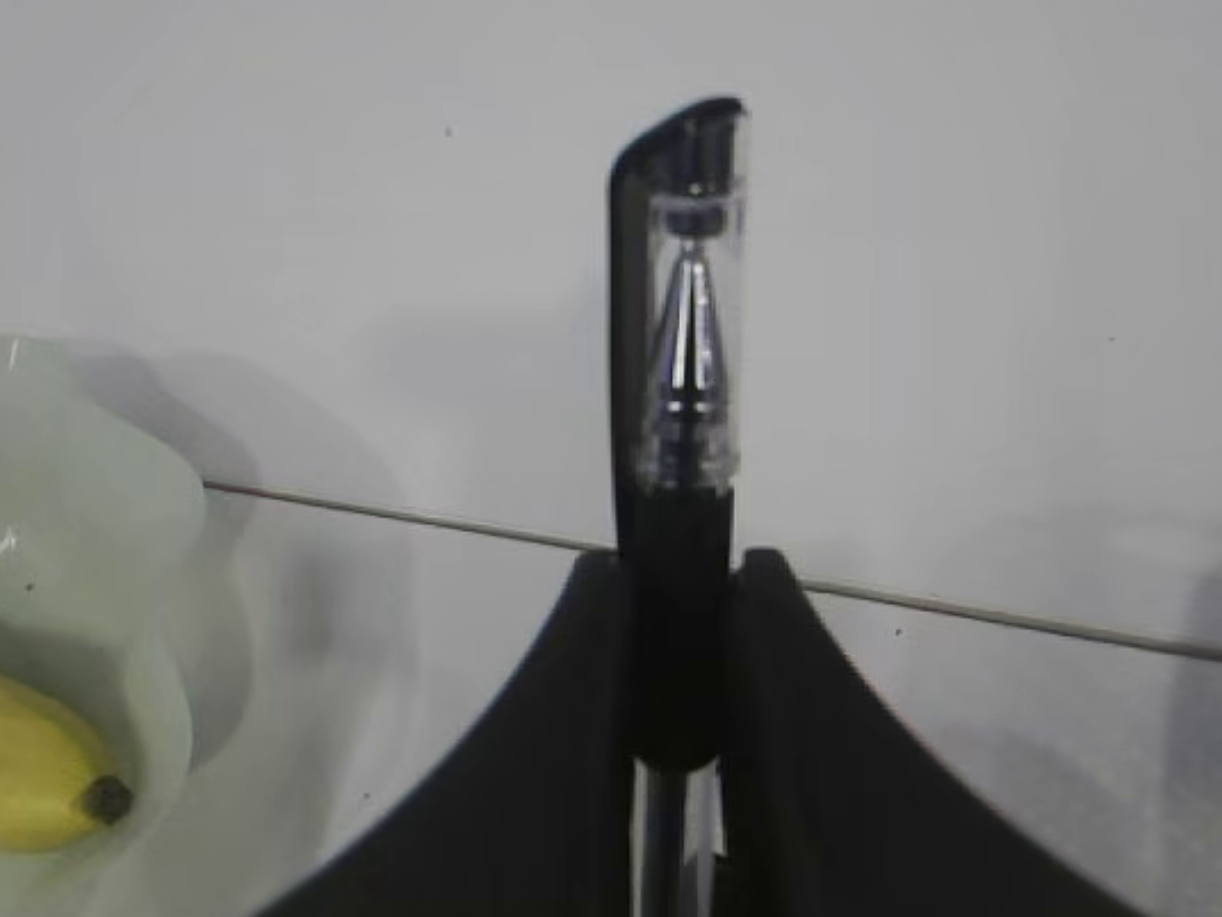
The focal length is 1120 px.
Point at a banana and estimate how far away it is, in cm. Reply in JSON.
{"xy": [33, 781], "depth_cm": 25.4}
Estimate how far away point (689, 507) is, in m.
0.108
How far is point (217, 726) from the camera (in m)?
0.311
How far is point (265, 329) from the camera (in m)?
0.394
